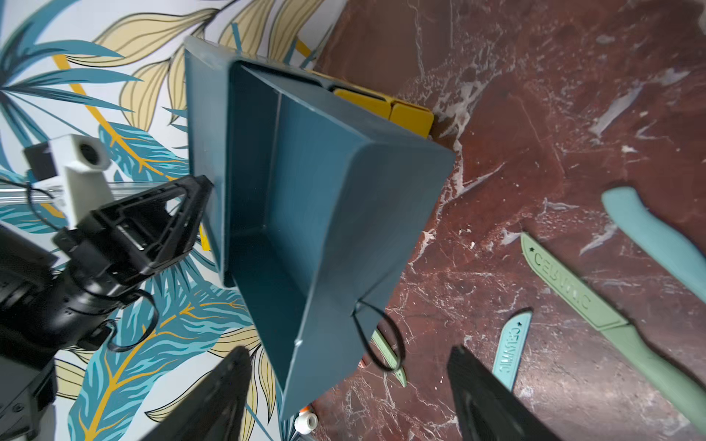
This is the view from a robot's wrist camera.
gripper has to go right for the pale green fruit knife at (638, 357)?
Yes.
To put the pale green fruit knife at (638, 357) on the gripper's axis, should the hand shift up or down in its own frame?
Down.
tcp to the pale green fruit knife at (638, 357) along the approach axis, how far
About 5.9 cm.
